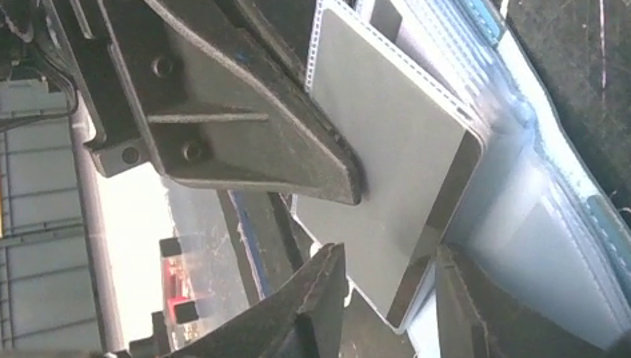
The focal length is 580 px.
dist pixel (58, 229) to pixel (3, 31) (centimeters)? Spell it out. two hundred forty-five centimetres
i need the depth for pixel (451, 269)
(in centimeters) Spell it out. eleven centimetres
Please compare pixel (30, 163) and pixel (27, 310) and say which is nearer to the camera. pixel (27, 310)
